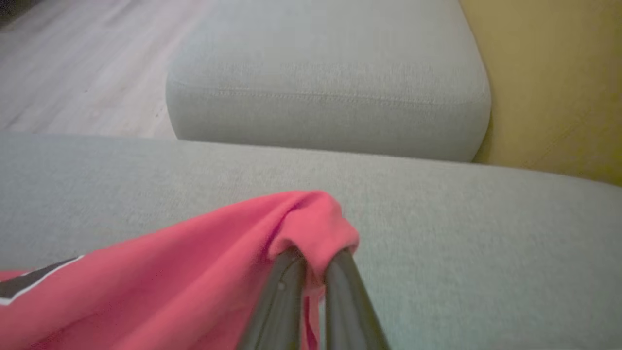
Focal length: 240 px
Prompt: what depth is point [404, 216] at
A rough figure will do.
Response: I'd estimate 20 cm.

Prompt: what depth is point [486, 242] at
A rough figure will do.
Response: I'd estimate 19 cm.

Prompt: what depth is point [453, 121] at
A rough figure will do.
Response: I'd estimate 35 cm.

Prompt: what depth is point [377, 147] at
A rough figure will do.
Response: I'd estimate 38 cm.

